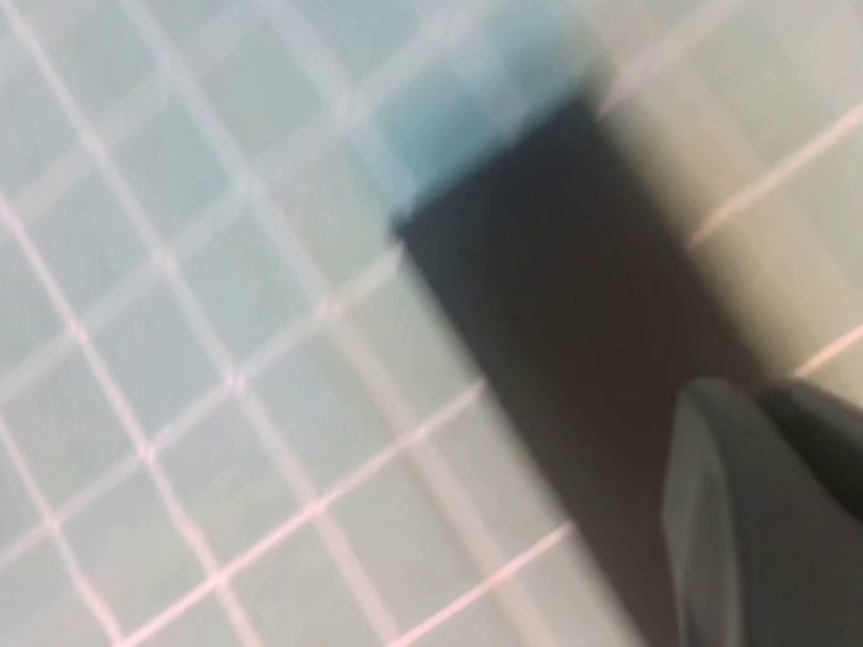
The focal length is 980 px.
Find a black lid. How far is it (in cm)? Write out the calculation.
Location: (572, 306)
Endpoints: (519, 436), (726, 309)
Size in the image = √((726 - 519)² + (436 - 309)²) = 243 px
Physical size ≈ 7.4 cm
Depth = focal length × physical size / size in the image = 980 × 7.4 / 243 = 29.8 cm
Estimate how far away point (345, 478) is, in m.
0.339
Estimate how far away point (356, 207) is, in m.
0.347
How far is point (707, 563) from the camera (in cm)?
5.4
